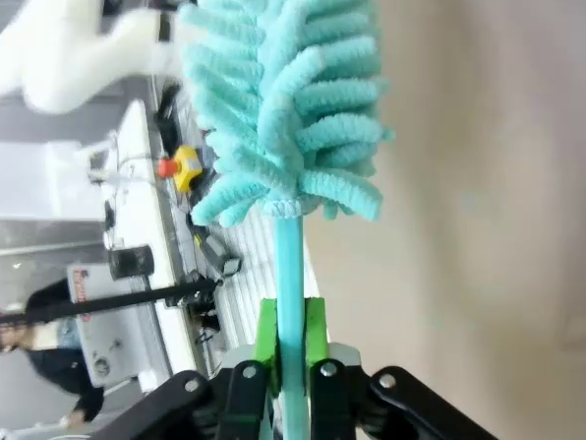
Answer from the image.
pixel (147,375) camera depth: 96.9 centimetres
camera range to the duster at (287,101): 9.5 centimetres
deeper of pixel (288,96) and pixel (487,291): pixel (487,291)
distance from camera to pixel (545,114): 17.6 centimetres
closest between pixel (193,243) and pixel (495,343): pixel (495,343)
